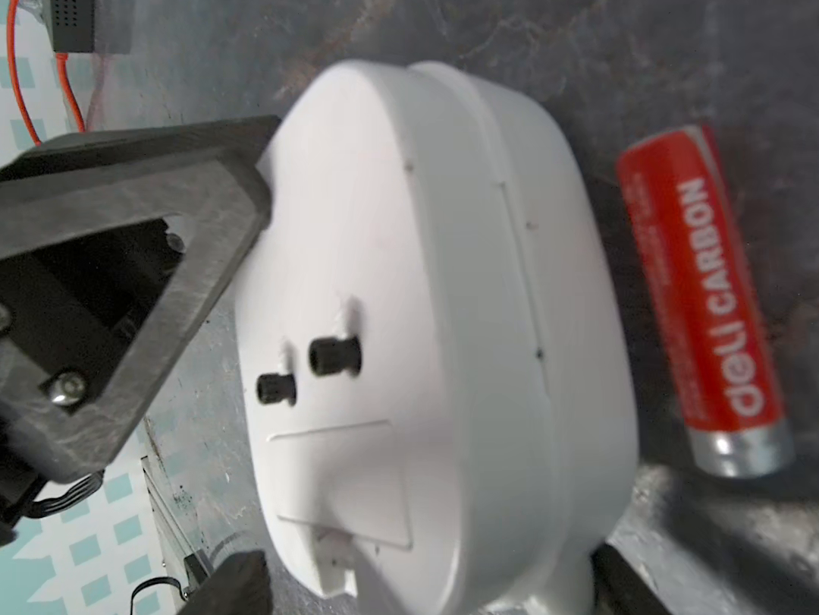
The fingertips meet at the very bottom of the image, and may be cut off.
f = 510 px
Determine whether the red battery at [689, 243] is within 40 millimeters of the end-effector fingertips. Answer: no
